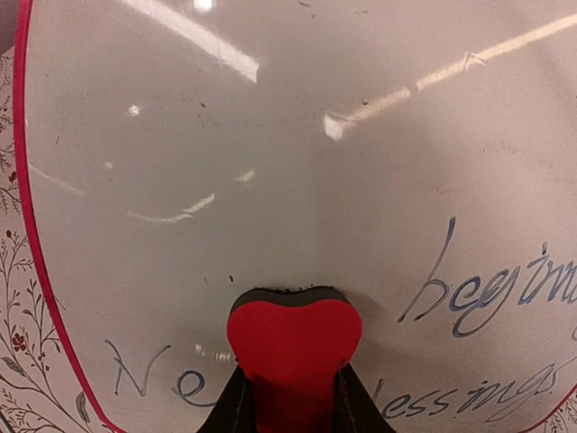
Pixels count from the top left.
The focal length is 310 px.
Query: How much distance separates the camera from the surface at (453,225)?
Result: Approximately 9.0 centimetres.
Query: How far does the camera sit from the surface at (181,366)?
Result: Approximately 11.4 centimetres.
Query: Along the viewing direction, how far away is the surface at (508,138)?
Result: Approximately 7.9 centimetres.
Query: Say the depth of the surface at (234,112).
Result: Approximately 7.7 centimetres.
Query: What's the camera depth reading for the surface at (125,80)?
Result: Approximately 7.3 centimetres.
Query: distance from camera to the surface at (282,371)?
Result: Approximately 8.0 centimetres.
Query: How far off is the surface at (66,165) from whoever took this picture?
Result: Approximately 8.1 centimetres.
